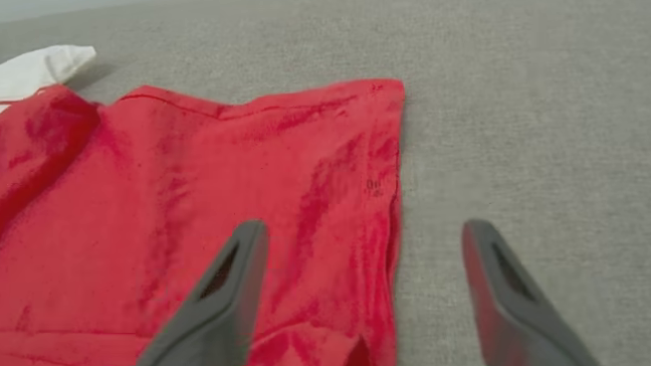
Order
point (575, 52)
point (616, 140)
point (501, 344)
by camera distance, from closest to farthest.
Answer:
point (501, 344)
point (616, 140)
point (575, 52)

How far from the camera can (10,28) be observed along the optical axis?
1.552ft

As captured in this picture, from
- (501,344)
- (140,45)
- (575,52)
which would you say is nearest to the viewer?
(501,344)

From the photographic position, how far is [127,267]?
0.766 ft

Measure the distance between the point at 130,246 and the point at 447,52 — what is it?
0.707 feet

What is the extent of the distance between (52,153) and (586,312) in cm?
28.3

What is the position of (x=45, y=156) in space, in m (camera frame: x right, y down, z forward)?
(-0.155, -0.015, 0.283)

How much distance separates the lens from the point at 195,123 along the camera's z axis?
29.1 cm

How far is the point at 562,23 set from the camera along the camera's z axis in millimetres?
313

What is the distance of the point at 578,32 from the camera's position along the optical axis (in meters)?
0.303

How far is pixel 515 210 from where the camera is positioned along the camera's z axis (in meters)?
0.221

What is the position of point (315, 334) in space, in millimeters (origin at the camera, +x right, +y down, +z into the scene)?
(-4, 60, 192)

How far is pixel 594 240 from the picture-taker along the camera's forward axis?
0.672 feet

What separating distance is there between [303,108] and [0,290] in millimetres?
177

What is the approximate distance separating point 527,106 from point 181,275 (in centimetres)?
19.9

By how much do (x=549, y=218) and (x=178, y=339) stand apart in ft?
0.612

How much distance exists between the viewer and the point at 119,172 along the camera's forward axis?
0.278 metres

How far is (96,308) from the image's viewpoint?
0.224 metres

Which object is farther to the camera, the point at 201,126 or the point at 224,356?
the point at 201,126

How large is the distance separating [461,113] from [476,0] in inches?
5.11

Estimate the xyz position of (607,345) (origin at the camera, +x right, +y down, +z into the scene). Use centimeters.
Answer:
(10.8, 6.2, 17.7)

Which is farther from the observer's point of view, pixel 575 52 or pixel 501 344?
pixel 575 52

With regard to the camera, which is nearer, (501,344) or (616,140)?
(501,344)
